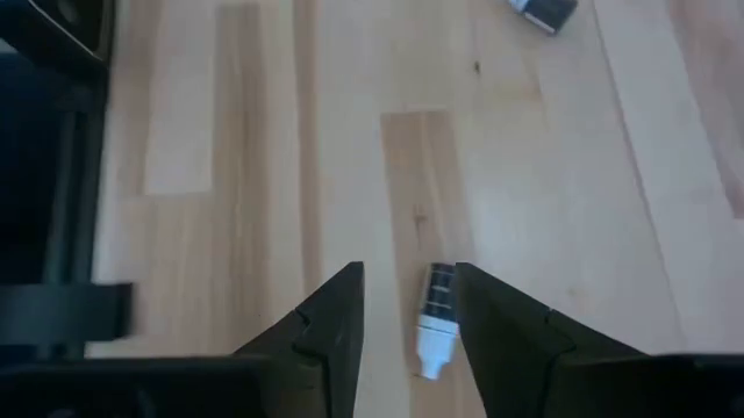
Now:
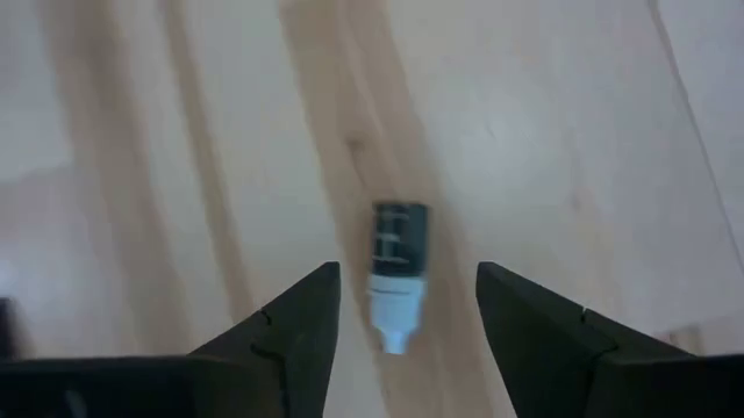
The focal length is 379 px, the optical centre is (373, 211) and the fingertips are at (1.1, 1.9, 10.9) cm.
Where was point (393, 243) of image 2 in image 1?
[442, 293]
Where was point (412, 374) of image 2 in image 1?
[440, 396]
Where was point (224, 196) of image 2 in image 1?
[318, 235]
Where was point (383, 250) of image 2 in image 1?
[434, 297]
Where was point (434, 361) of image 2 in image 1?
[456, 390]
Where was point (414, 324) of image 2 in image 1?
[447, 358]
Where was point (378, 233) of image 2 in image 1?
[432, 285]
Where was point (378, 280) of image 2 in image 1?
[426, 319]
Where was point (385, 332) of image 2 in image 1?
[425, 360]
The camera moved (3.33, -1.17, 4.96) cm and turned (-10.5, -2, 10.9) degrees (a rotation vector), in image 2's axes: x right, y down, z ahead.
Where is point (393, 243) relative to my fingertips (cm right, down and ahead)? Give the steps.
Same point in image 1: (442, 293)
Lens distortion: small
Without the rotation = (442, 293) rotated by (10.5, 2, -10.9) degrees = (462, 208)
Parallax in x = 462 − 393 = 69 px
Pixels from centre = 462 − 373 = 89 px
Depth = (focal length × move right − pixels from centre × move ahead) ÷ parallax = (379 × 3.33 − 89 × 4.96) ÷ 69 = (1262.07 − 441.44) ÷ 69 = 820.63 ÷ 69 = 11.9 cm
Right of the camera = (x − centre x) × depth ÷ focal length = (393 − 373) × 11.9 ÷ 379 = 0.6 cm
Down from the camera = (y − centre y) × depth ÷ focal length = (243 − 211) × 11.9 ÷ 379 = 1.0 cm
From the fingertips = (right, down, depth) − fingertips = (0.6, 1.0, 11.9) − (1.1, 1.9, 10.9) = (-0.5, -0.9, 1.0) cm
Between the fingers? maybe
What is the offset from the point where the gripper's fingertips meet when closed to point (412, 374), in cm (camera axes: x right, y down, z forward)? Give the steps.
Same point in image 1: (440, 396)
Lens distortion: small
Without the rotation = (440, 396) rotated by (10.5, 2, -10.9) degrees = (475, 302)
Parallax in y = 302 − 374 = -72 px
Pixels from centre = 302 − 211 = 91 px
Depth = (focal length × move down − pixels from centre × move ahead) ÷ parallax = (379 × (-1.17) − 91 × 4.96) ÷ (-72) = (-443.43 − 451.36) ÷ (-72) = -894.79 ÷ (-72) = 12.4 cm
Right of the camera = (x − centre x) × depth ÷ focal length = (412 − 373) × 12.4 ÷ 379 = 1.3 cm
Down from the camera = (y − centre y) × depth ÷ focal length = (374 − 211) × 12.4 ÷ 379 = 5.3 cm
From the fingertips = (right, down, depth) − fingertips = (1.3, 5.3, 12.4) − (1.1, 1.9, 10.9) = (0.2, 3.4, 1.5) cm
Between the fingers? no
